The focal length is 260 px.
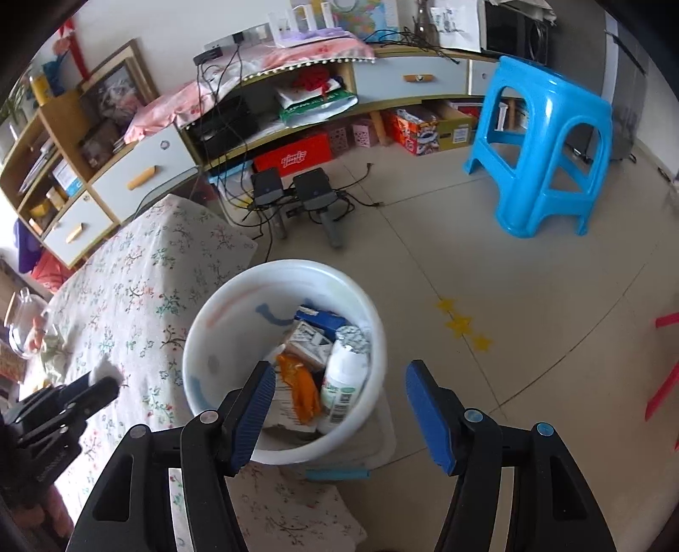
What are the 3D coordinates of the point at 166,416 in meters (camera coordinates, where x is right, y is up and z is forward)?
(-0.157, -0.105, 0.178)

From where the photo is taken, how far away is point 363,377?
225 millimetres

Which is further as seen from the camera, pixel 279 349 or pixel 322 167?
pixel 322 167

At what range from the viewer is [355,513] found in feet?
1.146

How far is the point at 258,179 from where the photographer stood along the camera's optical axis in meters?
0.682

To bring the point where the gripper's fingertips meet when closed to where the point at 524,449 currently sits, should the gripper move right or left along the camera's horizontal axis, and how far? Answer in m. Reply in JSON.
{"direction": "right", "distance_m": 0.058}

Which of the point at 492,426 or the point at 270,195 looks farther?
the point at 270,195

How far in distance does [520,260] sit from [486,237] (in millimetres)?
113

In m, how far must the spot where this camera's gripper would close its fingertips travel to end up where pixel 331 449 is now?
0.083

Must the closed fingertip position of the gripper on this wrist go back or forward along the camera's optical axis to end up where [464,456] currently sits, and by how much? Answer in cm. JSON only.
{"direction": "back", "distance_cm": 7.0}

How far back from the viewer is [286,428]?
0.245 metres

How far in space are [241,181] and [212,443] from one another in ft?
2.993

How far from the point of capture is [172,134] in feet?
1.739

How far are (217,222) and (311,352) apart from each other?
0.346m

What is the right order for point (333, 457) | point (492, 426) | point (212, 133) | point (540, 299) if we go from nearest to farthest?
point (492, 426) → point (333, 457) → point (540, 299) → point (212, 133)

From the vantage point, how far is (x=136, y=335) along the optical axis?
232 millimetres

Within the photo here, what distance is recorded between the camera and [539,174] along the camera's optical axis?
17.51 inches

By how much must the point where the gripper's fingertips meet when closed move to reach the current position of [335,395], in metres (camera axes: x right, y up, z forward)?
(-0.007, -0.052, 0.101)

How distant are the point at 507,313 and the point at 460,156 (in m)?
0.658

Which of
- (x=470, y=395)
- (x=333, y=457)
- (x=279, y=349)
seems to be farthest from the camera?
(x=470, y=395)

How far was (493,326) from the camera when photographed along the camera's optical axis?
1.610ft

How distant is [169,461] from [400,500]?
0.455m

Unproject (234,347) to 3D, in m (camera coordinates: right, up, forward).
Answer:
(-0.123, -0.057, 0.283)

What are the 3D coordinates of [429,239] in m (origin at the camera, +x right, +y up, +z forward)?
(0.226, 0.151, 0.632)

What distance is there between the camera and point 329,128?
818mm

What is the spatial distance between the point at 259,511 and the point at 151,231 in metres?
0.415

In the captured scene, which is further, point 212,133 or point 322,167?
point 322,167
